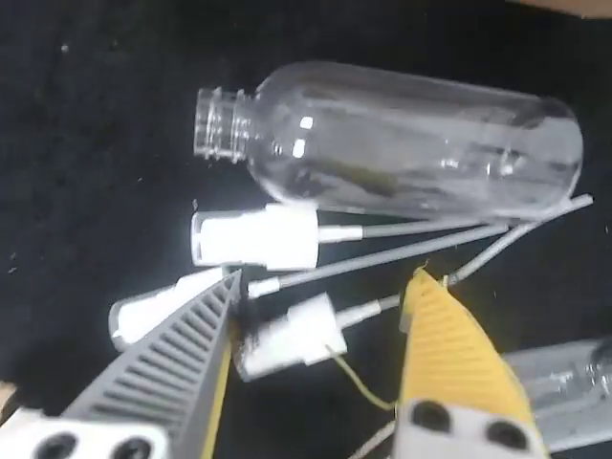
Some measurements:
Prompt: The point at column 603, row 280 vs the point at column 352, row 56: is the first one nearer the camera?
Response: no

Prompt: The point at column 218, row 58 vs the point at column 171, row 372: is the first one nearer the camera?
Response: no

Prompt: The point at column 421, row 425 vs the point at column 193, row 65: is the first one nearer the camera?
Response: yes

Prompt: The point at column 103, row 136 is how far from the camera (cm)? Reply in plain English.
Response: Estimated at 14.9cm.

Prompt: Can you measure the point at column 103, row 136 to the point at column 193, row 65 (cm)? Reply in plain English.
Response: Estimated: 3.9cm.

